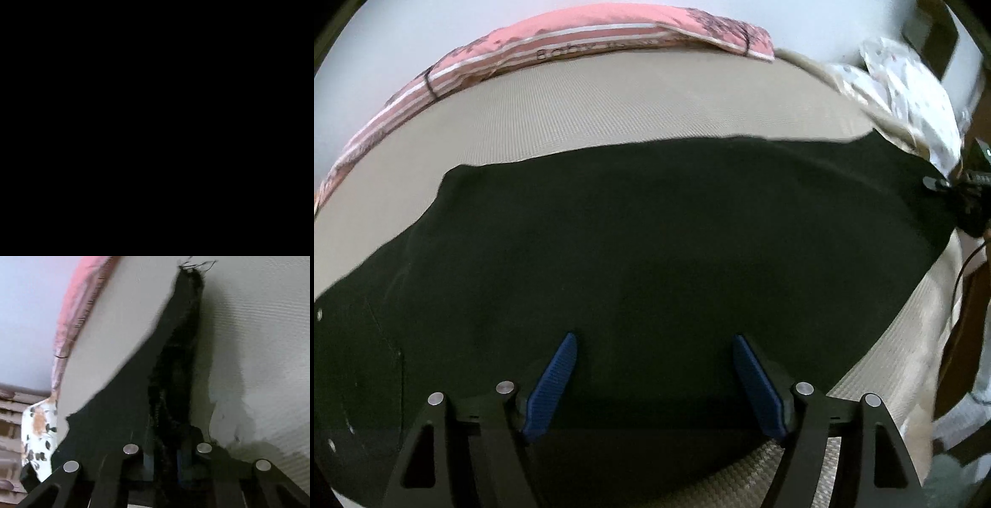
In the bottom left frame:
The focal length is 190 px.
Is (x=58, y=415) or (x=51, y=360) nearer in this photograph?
(x=58, y=415)

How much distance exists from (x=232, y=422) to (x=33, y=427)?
119.7cm

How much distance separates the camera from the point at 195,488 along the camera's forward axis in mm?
70

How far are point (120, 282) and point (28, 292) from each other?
569 mm

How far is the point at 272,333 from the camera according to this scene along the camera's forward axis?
9.6cm

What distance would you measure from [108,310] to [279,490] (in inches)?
15.68

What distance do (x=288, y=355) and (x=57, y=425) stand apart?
41.99 inches

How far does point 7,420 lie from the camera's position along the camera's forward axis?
3.627 feet

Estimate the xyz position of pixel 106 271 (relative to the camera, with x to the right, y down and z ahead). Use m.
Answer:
(-0.140, -0.298, 0.457)

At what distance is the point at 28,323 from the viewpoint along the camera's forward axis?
76.8 cm

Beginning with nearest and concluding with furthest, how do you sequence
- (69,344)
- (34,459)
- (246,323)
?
(246,323) → (69,344) → (34,459)

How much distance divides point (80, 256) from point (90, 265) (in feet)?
0.70

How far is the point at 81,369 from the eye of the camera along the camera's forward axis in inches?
19.36

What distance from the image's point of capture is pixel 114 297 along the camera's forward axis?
14.03 inches

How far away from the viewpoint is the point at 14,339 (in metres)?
0.83

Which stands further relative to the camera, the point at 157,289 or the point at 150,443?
the point at 157,289

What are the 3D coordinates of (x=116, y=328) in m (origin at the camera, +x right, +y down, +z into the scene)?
(-0.068, -0.091, 0.318)

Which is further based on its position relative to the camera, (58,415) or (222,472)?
(58,415)

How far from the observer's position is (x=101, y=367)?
0.35m

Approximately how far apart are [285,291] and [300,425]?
7.8cm

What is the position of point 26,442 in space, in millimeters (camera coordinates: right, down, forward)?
(-800, 401, 967)

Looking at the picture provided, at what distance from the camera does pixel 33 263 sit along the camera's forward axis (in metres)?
0.52

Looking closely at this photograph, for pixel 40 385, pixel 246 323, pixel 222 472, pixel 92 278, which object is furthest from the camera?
pixel 40 385
